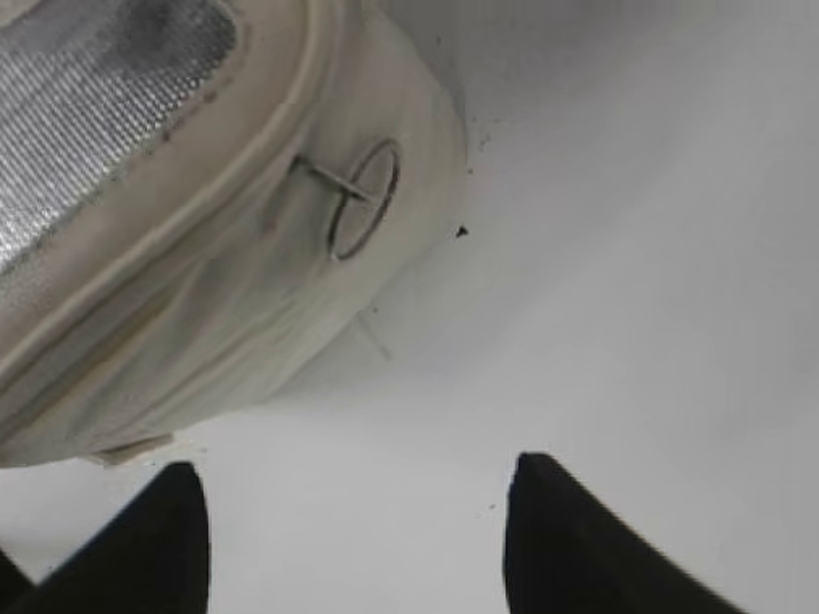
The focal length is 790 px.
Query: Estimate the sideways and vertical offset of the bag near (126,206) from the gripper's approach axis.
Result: left by 3.7cm, up by 4.2cm
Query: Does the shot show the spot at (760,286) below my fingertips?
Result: no
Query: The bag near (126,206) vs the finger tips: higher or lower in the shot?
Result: higher
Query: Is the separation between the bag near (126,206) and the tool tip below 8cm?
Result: yes
